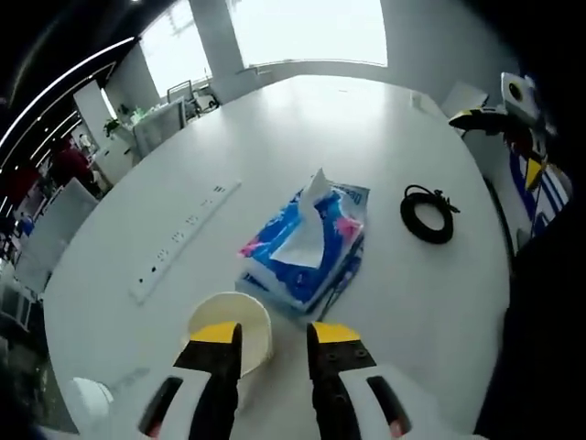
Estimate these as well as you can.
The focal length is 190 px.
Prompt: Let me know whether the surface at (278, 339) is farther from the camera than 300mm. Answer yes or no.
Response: no

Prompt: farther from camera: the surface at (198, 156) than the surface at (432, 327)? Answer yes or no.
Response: yes

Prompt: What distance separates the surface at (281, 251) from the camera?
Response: 174mm.

